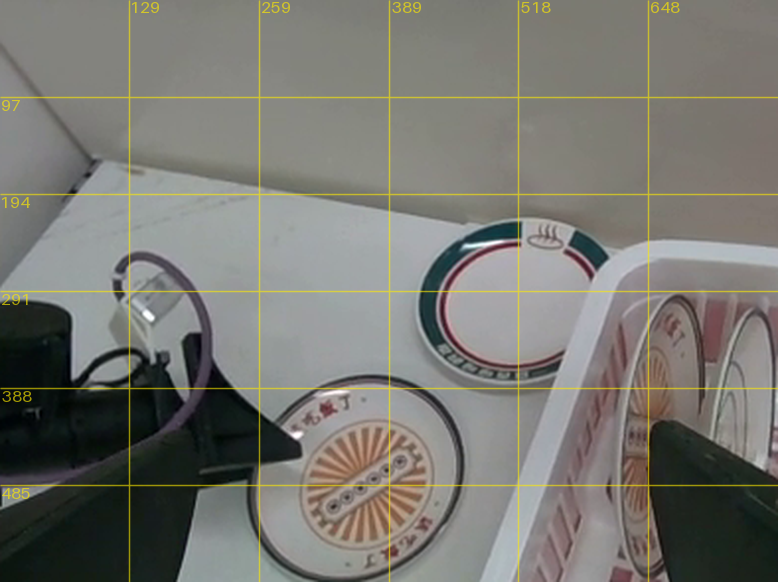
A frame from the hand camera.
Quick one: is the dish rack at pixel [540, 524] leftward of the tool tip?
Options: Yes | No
No
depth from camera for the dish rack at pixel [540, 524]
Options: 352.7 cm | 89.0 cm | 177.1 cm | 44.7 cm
44.7 cm
